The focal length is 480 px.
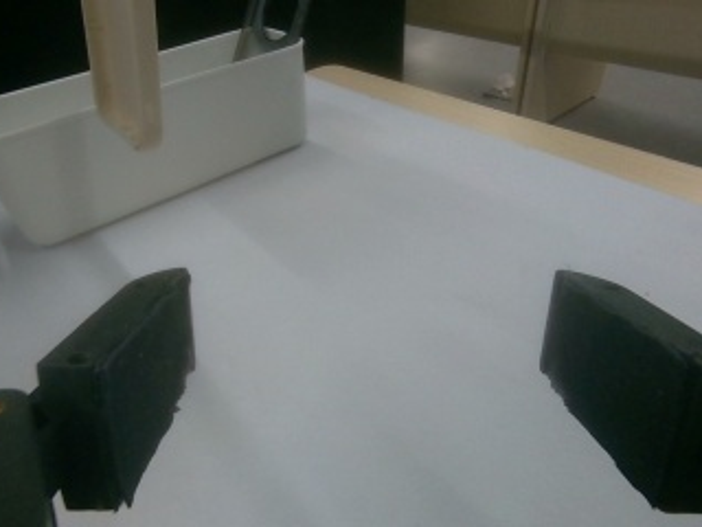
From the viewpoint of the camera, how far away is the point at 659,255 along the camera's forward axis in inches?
12.38

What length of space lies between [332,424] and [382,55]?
144.2 centimetres

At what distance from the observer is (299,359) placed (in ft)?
0.873

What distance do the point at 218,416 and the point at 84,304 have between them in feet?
0.456

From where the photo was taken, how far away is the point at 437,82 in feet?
7.806

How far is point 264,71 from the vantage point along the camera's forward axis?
1.310 feet

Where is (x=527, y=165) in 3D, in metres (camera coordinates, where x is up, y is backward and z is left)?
(0.083, -0.410, -0.148)

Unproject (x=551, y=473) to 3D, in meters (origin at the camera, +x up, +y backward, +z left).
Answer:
(-0.091, -0.212, -0.087)

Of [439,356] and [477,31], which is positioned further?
[477,31]

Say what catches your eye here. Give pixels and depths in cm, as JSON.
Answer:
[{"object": "white bin", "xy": [185, 163], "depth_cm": 39.4}, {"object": "case", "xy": [220, 130], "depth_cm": 40.0}]

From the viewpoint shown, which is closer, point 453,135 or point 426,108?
point 453,135

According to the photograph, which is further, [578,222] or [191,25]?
[191,25]

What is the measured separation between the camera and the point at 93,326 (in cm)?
7.2

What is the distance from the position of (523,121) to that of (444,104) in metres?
0.097

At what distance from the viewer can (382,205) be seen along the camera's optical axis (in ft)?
1.239

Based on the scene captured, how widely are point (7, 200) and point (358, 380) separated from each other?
11.05 inches

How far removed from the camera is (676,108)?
79.80 inches

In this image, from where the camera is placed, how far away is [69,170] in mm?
336
